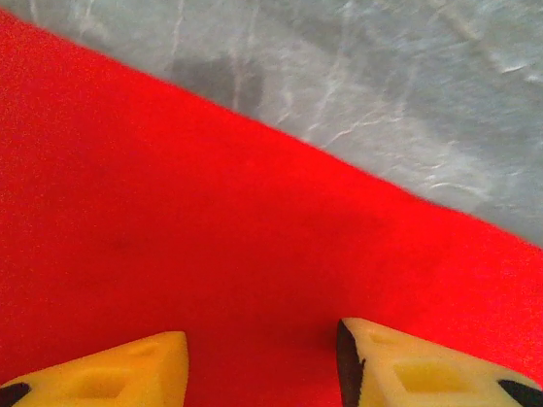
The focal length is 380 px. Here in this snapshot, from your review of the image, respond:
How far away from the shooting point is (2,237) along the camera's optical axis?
0.083 m

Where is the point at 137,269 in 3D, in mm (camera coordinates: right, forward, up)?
(-32, 90, -16)

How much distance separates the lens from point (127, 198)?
8.6 cm

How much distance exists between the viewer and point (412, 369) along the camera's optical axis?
2.84 inches

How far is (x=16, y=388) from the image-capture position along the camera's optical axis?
2.49 inches

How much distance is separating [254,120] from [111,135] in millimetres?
32

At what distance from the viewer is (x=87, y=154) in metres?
0.082

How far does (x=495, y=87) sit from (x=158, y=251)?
93mm

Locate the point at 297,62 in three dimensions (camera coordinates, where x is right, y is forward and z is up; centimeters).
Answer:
(0.6, 8.7, 3.2)

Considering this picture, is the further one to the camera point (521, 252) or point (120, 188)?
point (521, 252)

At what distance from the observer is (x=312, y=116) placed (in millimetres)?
90

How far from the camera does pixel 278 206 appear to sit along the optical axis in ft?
0.304

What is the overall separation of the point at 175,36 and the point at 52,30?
0.081ft

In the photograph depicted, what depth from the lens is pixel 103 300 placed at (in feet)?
0.296

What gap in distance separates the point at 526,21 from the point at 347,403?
10.1 centimetres

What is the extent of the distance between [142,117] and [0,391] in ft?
0.187

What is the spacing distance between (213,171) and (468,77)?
6.7 cm

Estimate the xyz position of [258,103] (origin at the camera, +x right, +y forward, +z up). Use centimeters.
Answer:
(-0.3, 8.7, 2.3)

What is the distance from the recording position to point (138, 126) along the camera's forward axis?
3.25 inches
